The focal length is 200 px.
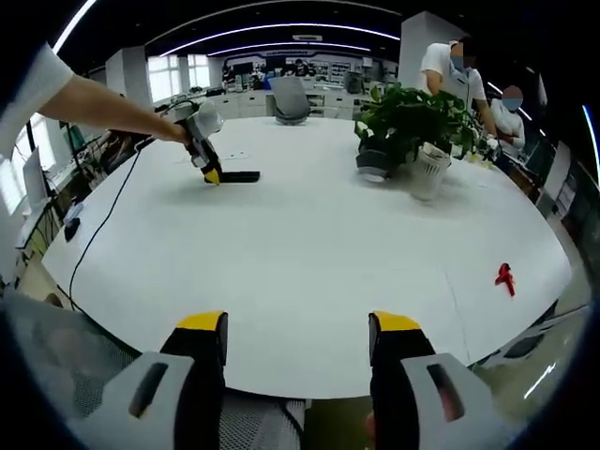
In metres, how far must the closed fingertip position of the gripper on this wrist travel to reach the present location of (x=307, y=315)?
0.13

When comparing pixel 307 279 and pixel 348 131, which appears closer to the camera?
pixel 307 279

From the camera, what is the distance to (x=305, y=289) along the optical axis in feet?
0.88

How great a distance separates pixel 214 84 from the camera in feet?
13.59

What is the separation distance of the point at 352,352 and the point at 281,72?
5.51m

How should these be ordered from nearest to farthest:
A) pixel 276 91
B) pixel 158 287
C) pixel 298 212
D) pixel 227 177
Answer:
pixel 158 287, pixel 298 212, pixel 227 177, pixel 276 91

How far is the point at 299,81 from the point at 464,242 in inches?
69.10

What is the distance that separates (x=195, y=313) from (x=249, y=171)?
0.37m

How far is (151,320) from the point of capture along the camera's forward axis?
20.9 cm

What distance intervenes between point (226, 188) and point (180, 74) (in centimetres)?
558.4

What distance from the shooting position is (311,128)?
825 mm

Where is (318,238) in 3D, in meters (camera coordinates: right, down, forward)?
(0.034, 0.022, 0.338)

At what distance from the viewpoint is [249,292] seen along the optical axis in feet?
0.86

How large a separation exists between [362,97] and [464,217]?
2.35m

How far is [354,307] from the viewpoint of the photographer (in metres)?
0.24

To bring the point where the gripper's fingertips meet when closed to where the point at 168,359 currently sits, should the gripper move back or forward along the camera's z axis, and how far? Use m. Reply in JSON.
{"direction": "back", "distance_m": 0.072}

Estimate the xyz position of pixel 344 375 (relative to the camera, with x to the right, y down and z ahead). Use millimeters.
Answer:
(54, 174, 177)

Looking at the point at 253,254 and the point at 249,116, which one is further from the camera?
the point at 249,116

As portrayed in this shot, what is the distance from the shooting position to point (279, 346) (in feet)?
0.68

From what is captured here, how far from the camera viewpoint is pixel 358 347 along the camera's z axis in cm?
20.4

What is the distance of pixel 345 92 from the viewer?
85.65 inches

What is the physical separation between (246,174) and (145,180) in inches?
15.45

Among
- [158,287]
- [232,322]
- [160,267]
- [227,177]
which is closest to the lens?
[232,322]

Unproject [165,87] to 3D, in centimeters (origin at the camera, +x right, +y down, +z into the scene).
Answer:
(-323.8, -336.9, 310.7)

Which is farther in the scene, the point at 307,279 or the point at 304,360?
the point at 307,279

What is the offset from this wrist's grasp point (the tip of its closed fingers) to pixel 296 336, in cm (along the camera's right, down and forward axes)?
(-1.3, 8.1, 9.0)

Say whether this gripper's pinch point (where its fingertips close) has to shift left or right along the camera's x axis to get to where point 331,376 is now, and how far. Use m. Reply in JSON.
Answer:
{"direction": "right", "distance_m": 0.027}
